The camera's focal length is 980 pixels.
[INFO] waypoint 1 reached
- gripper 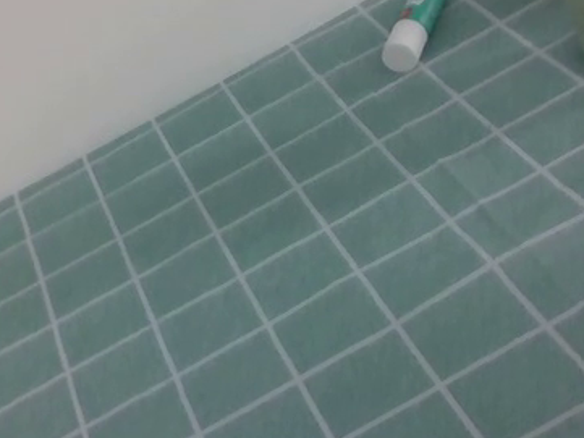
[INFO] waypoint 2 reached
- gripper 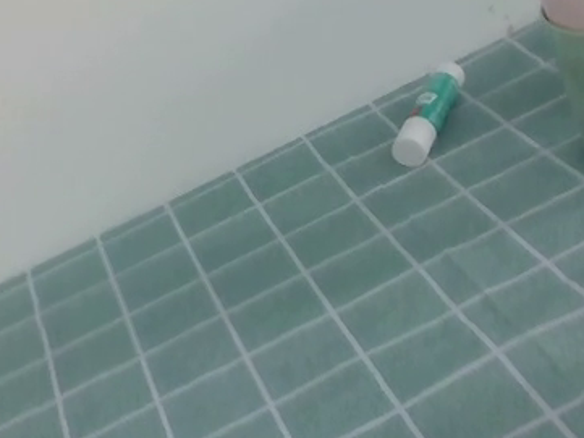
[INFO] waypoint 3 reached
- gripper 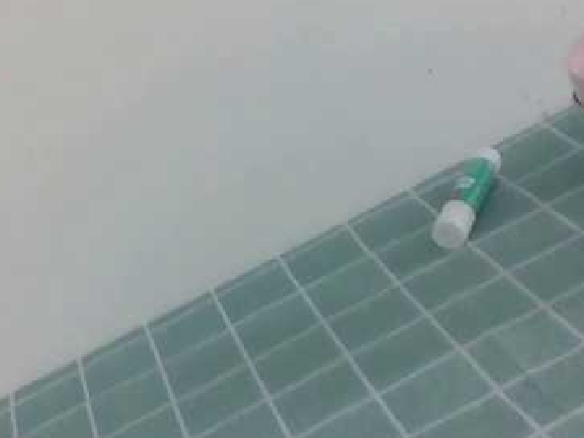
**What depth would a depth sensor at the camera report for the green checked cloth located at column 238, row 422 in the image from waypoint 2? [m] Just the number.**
0.448

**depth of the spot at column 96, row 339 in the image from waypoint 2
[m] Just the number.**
0.540

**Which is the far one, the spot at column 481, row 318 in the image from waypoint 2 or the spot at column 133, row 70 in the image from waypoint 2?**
spot at column 133, row 70 in the image from waypoint 2

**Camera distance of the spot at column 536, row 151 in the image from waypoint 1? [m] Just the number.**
0.473

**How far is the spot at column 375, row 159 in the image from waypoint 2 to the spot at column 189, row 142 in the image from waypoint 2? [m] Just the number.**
0.119

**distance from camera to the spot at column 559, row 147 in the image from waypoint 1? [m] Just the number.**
0.468

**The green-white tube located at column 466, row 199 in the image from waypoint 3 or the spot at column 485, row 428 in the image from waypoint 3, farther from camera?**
green-white tube located at column 466, row 199 in the image from waypoint 3

